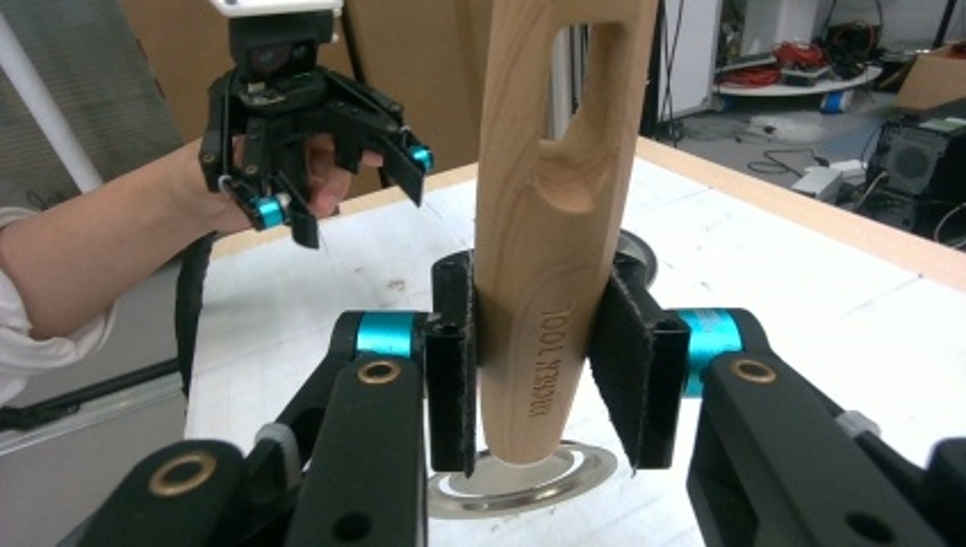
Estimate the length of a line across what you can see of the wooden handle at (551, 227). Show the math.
True size ≈ 2.3 cm
Edge pixels: (477, 219), (615, 235)
Size in pixels = √((615 − 477)² + (235 − 219)²) = 139 px
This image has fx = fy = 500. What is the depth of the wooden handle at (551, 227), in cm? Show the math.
Depth = focal length × true size / size in pixels = 500 × 2.3 / 139 = 8.3 cm
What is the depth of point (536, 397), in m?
0.11
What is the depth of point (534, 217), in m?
0.08
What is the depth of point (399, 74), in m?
1.74
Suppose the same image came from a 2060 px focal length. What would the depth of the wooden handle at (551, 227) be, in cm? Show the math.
Depth = focal length × true size / size in pixels = 2060 × 2.3 / 139 = 34.1 cm
